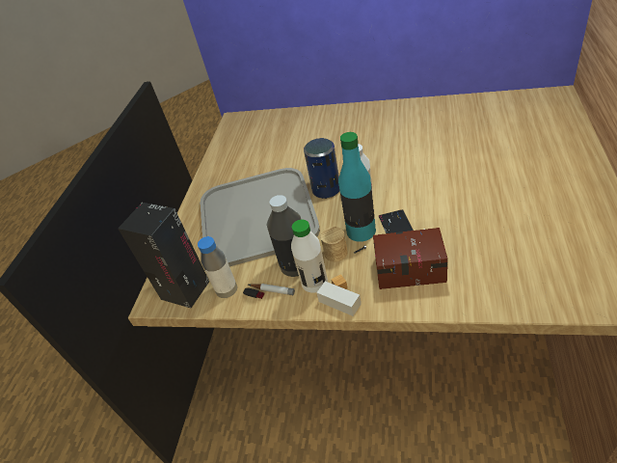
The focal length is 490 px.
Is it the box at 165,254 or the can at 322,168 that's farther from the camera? The can
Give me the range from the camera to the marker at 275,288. 0.927 metres
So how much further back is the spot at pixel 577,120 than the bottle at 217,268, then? 0.264 metres
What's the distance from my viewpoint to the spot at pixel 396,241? 0.890 metres
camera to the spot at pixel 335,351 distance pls 1.695 metres
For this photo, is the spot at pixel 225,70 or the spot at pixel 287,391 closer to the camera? The spot at pixel 225,70
